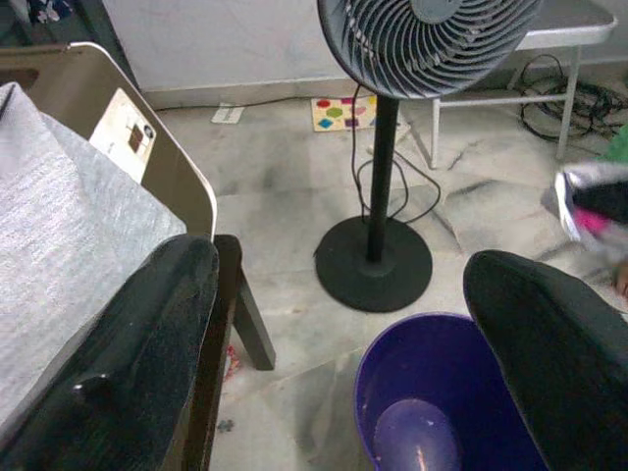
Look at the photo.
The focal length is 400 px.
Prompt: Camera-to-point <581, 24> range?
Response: Estimated at 935 mm.

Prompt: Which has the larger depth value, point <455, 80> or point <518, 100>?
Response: It would be point <518, 100>.

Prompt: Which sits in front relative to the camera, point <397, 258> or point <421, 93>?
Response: Point <421, 93>, by the look of it.

